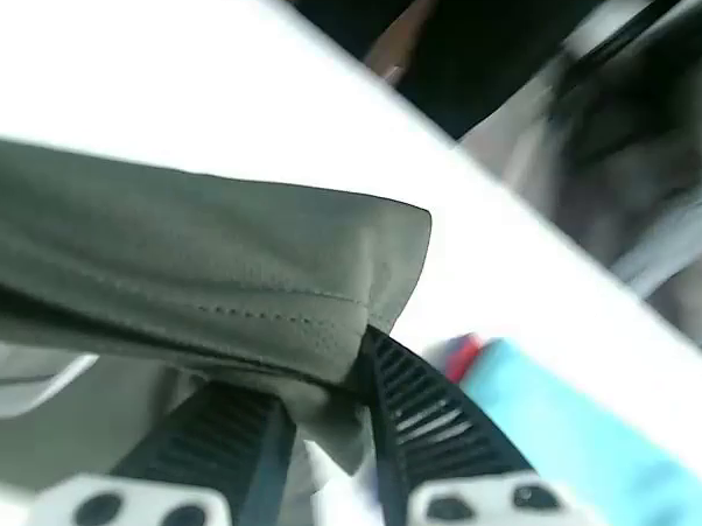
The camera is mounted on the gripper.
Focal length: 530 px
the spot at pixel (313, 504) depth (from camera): 286 mm
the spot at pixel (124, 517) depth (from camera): 72 mm
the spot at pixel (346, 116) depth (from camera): 381 mm
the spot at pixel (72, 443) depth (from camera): 234 mm
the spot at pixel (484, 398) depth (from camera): 287 mm
